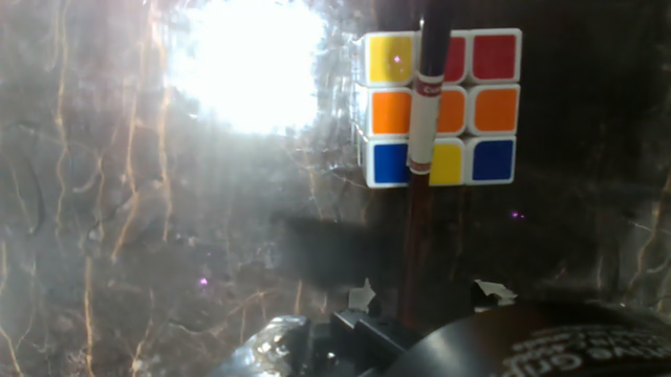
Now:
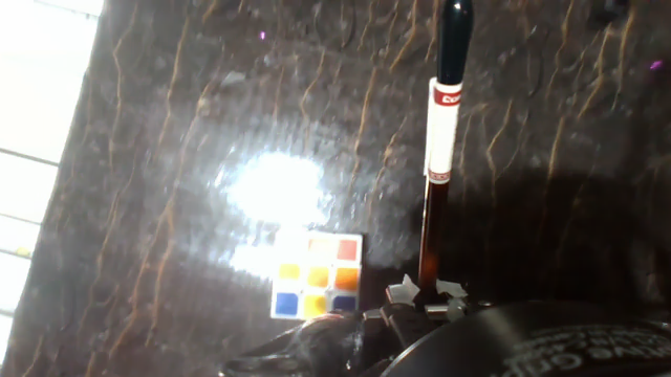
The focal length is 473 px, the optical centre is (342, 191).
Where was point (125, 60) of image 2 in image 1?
out of view
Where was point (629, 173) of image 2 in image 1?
out of view
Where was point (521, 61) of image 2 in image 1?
out of view
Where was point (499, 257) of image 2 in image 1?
out of view
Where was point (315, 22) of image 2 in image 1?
out of view
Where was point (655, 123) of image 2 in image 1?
out of view
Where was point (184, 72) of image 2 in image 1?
out of view
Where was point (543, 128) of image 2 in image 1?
out of view
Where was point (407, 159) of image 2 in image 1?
out of view
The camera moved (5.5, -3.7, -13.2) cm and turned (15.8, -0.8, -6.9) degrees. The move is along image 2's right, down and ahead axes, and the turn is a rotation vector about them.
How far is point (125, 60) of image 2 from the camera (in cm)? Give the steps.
In image 1: out of view, so can't triangulate
Depth: about 35.2 cm
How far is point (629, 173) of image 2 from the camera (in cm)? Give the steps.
In image 1: out of view, so can't triangulate
Depth: about 36.2 cm
